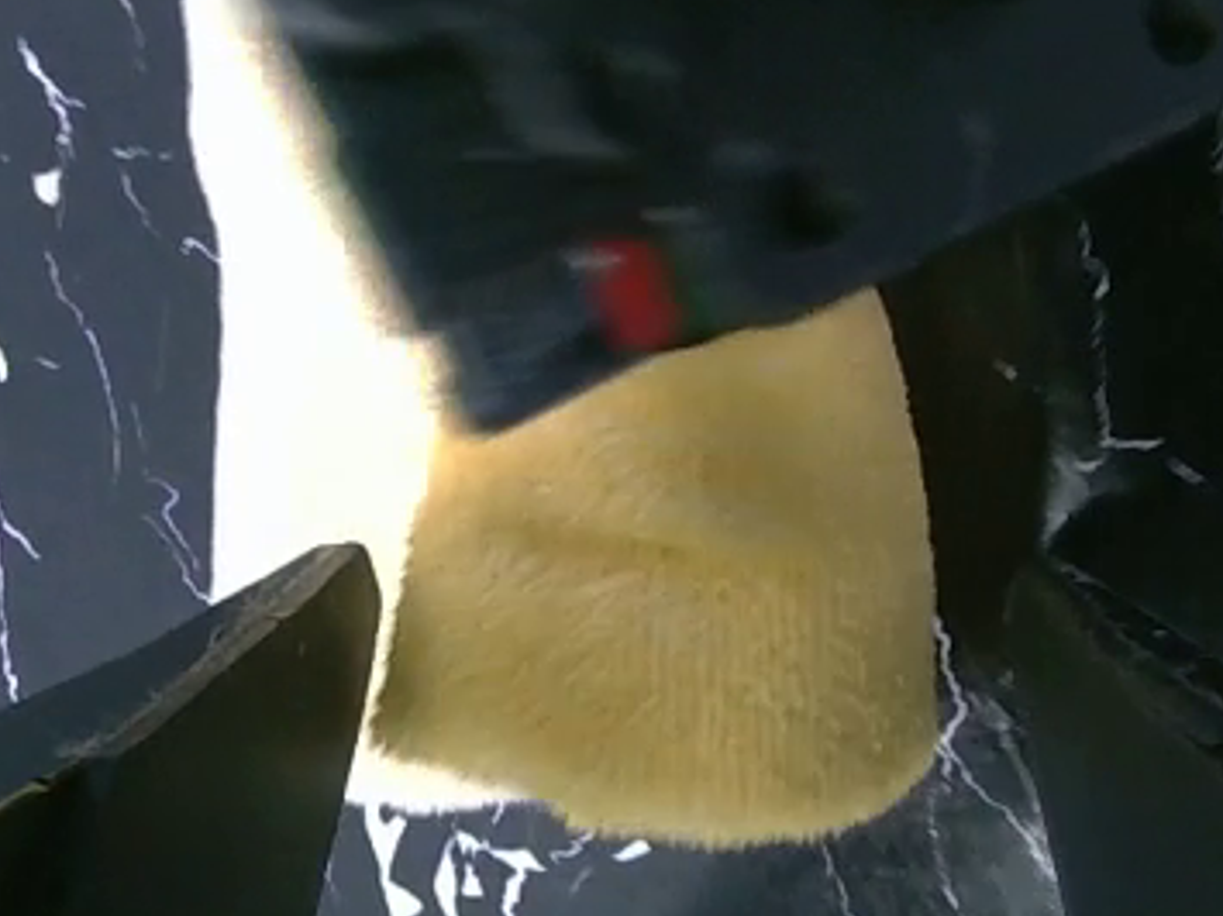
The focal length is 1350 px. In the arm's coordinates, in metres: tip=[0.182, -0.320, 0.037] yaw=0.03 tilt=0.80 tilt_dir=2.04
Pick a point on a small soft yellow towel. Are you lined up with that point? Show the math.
Small soft yellow towel: at (659, 587)
Spot straight below the gripper: (690, 599)
Error right in the image ≈ 0.005 m, ignoring height (the point only appears left of the landing spot because of the viewpoint)
Error up in the image ≈ 0.007 m
Image right, in the arm's axes = (cos(yaw), sin(yaw)) = (cos(0.03), sin(0.03)) = (1.000, 0.030)
Image up, in the arm's axes = (-sin(yaw), cos(yaw)) = (-0.030, 1.000)
Move = error right · image right + error up · image up = 0.005 · (1.000, 0.030) + 0.007 · (-0.030, 1.000) = (0.005, 0.007) m
Target = tip + move = (0.182, -0.320) + (0.005, 0.007) = (0.187, -0.313) m
Length of the move = √(0.005² + 0.007²) = 0.009 m
Lined up (within 0.02 m)? 0.009 < 0.02, so yes
